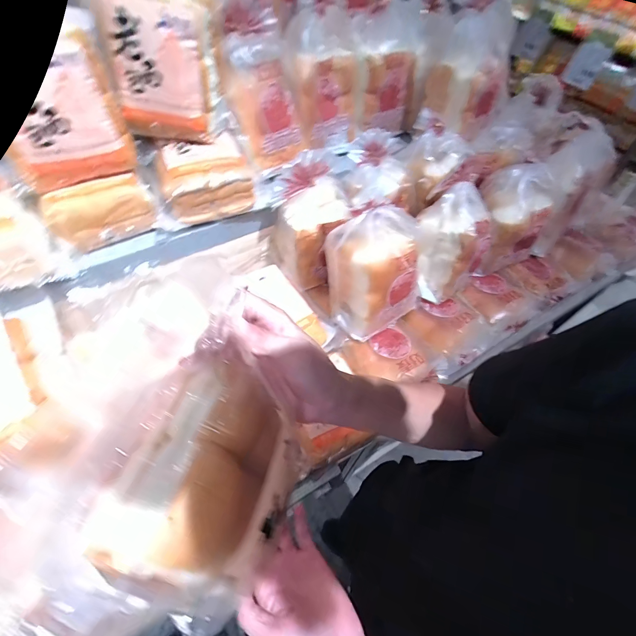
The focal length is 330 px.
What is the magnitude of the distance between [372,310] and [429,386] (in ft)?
0.645

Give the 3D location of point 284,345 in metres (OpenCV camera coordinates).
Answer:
(-0.025, 0.021, 0.250)

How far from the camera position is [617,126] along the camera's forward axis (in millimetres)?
1395

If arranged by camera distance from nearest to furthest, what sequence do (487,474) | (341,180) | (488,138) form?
(487,474) → (341,180) → (488,138)

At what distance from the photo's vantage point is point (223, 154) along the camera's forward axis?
53.7 centimetres

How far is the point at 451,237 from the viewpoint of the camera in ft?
1.880

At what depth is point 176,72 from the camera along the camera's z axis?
0.436m

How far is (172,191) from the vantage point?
0.523 meters

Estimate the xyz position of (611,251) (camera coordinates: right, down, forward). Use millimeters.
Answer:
(699, -158, 777)

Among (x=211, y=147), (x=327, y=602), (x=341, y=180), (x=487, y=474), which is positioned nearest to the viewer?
(x=327, y=602)

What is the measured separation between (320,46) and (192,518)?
69.7cm

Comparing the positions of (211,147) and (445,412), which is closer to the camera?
(445,412)

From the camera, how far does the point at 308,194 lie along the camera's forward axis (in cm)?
56.8

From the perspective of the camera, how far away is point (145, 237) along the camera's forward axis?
21.35 inches

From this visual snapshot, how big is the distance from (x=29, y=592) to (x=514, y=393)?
0.672 meters

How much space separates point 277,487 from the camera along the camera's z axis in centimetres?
22.4

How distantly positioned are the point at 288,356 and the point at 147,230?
1.375 feet

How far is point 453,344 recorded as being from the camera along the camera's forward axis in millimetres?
608

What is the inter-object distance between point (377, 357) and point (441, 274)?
0.198 metres

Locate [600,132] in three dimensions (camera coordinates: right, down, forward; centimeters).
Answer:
(60.4, -39.6, 69.8)

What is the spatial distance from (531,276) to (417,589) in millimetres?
662

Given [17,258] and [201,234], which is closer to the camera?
[17,258]

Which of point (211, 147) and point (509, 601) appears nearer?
point (509, 601)
